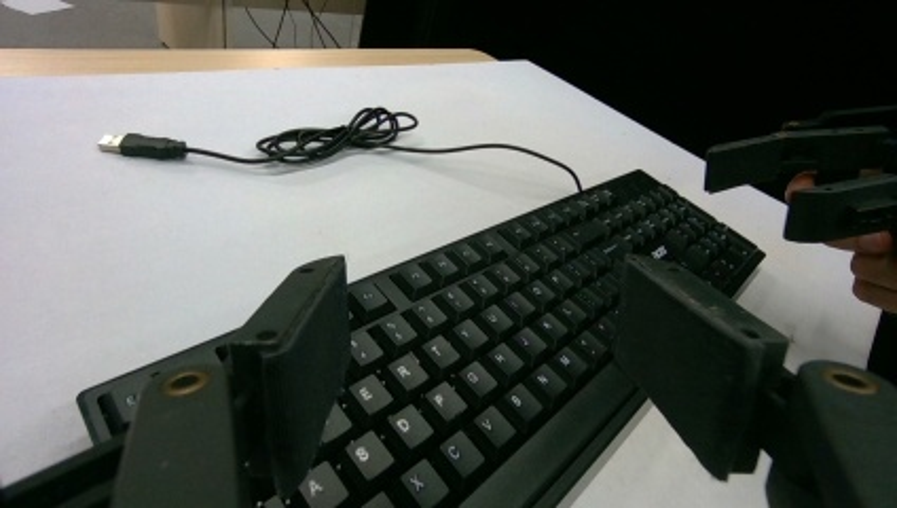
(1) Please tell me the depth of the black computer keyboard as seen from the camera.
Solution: 0.196 m
